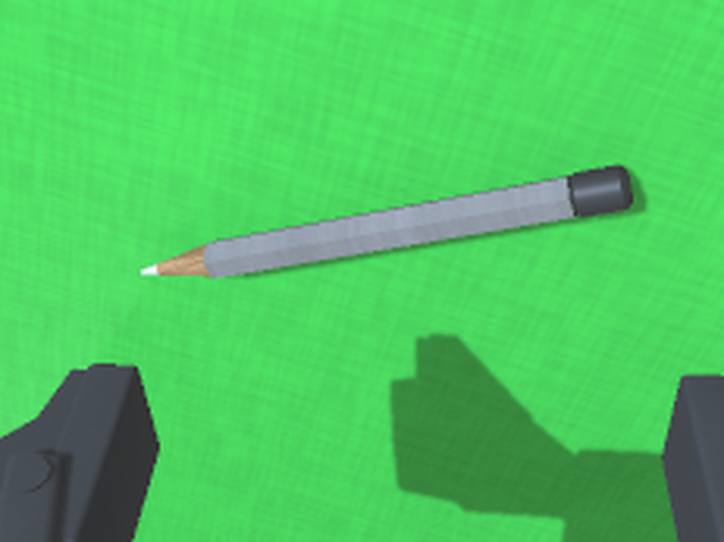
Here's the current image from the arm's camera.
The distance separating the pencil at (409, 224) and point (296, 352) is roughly 5.4 cm.
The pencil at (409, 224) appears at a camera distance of 18.2 cm.
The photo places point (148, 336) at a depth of 22.9 cm.
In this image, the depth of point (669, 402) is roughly 20.9 cm.
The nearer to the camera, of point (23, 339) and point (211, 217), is point (211, 217).
